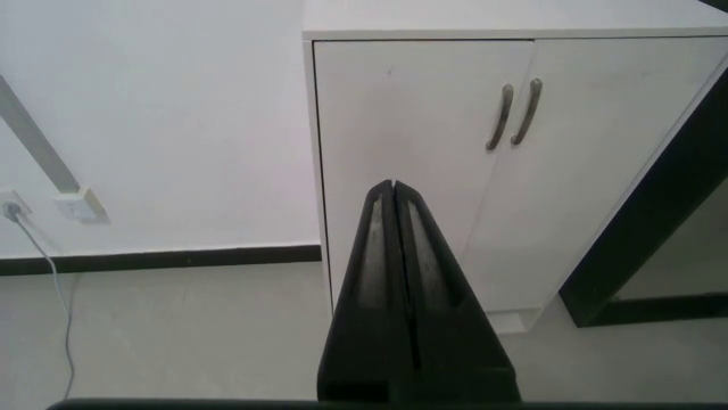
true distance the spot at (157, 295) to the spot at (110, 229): 0.21 m
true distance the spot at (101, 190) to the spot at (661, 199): 1.19 m
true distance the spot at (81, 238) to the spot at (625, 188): 1.23 m
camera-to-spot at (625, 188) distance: 0.60 m
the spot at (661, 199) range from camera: 0.70 m
